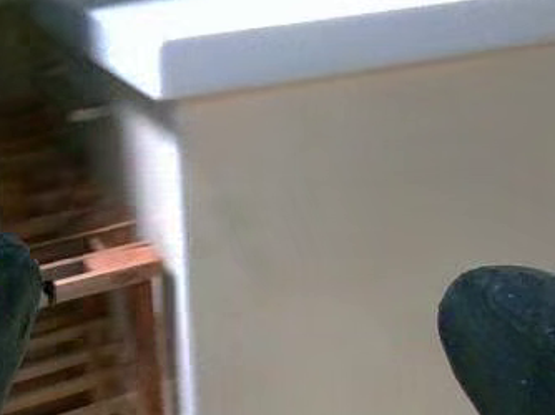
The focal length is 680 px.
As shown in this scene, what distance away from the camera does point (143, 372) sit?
503mm

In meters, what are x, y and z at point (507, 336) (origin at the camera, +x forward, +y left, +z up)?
(0.088, -0.029, -0.016)

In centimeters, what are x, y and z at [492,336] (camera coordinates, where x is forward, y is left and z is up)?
(9.2, -2.8, -1.7)

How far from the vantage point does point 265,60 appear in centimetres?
40.7

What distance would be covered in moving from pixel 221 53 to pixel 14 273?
1.046 ft

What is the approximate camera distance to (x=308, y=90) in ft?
1.412

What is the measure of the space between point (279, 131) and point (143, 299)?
16.2 centimetres

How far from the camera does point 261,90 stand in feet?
1.365

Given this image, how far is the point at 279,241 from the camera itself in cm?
46.3

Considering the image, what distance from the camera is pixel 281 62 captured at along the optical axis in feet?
1.353

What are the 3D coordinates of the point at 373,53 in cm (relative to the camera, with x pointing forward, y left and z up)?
(44.0, -5.9, 9.7)

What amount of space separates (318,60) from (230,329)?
19.2 cm

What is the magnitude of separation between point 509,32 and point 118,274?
1.043ft

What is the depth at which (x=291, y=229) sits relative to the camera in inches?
18.26

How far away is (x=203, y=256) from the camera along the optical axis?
441 millimetres

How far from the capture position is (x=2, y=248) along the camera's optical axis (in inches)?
3.56

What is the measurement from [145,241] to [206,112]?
0.453 feet

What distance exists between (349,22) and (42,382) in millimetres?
461
